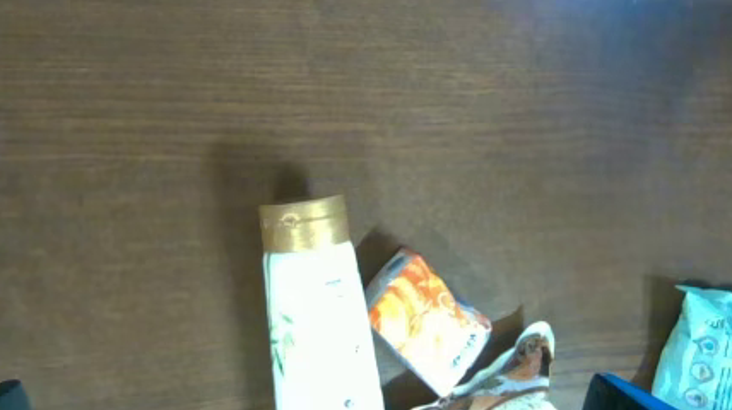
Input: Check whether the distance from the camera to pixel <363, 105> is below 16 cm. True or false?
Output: False.
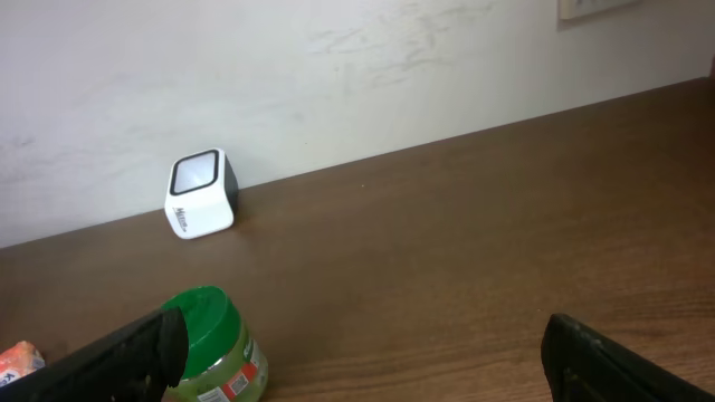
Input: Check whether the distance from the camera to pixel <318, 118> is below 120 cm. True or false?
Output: True.
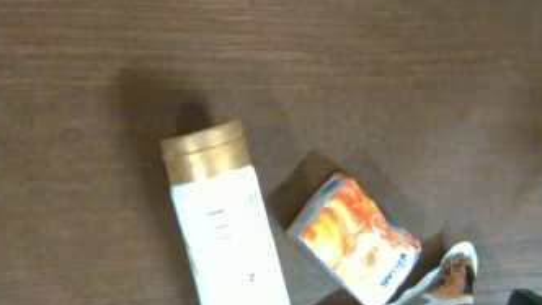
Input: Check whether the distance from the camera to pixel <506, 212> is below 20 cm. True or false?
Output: False.
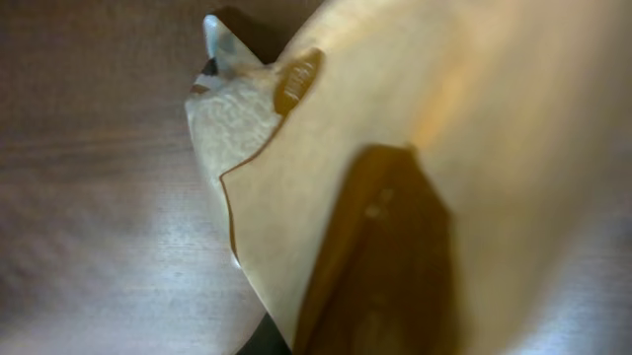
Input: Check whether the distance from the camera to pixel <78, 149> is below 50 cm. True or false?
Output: True.
